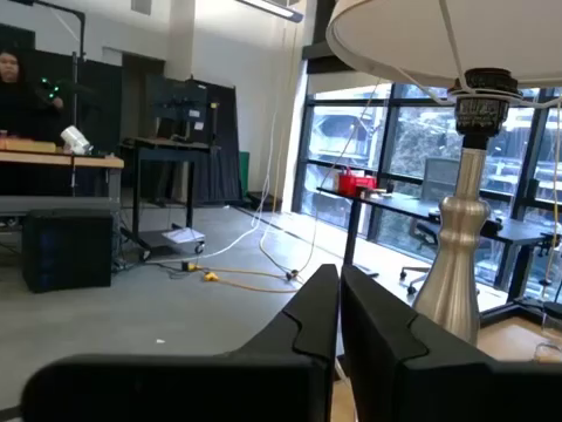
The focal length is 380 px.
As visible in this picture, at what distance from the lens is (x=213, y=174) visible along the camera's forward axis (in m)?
4.838

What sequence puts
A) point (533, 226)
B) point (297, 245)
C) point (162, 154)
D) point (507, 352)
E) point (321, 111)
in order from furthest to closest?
point (321, 111) > point (297, 245) > point (162, 154) > point (533, 226) > point (507, 352)

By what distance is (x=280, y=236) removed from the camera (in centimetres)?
435.2

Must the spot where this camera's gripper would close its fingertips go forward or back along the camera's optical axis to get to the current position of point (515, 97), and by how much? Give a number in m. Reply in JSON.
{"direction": "forward", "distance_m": 0.171}

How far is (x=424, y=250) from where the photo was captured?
3832 mm

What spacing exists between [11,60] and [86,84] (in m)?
0.538

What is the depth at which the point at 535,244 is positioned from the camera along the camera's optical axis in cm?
185.6

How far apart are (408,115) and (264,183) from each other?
2179 mm

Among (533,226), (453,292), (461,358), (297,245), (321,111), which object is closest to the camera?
(461,358)

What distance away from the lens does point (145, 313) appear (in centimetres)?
231.2

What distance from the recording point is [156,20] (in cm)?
447.8

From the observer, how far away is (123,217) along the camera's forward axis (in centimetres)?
356.3

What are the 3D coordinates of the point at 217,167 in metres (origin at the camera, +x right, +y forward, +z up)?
(-0.797, 4.839, 0.552)

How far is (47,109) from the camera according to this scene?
8.966 feet

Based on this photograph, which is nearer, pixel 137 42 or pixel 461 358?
pixel 461 358

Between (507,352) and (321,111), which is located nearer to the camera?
(507,352)

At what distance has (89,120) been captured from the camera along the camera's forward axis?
3198 millimetres

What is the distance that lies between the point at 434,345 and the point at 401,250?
4.205 meters

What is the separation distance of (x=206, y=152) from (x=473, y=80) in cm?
314.0

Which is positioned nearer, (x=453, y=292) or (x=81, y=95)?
(x=453, y=292)

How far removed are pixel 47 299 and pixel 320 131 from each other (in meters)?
3.683

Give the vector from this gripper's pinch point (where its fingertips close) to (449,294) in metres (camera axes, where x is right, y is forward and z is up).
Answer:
(0.124, 0.197, -0.049)

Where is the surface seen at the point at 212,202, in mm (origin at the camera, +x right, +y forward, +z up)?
(-873, 4937, 111)

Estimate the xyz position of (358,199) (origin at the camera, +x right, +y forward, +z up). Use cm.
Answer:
(54.1, 260.3, 7.6)

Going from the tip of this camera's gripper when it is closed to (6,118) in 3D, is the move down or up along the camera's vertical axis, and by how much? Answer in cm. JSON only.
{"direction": "up", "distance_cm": 64.6}

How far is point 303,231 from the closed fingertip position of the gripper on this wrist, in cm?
443.5

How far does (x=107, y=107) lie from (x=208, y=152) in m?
0.995
